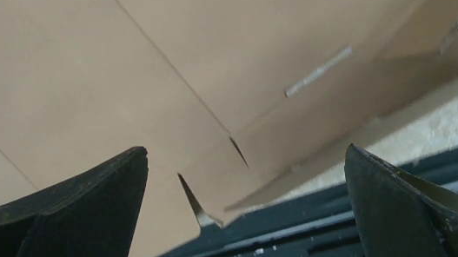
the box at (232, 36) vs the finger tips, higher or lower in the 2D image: higher
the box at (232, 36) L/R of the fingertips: left
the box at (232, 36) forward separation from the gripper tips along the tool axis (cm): 13
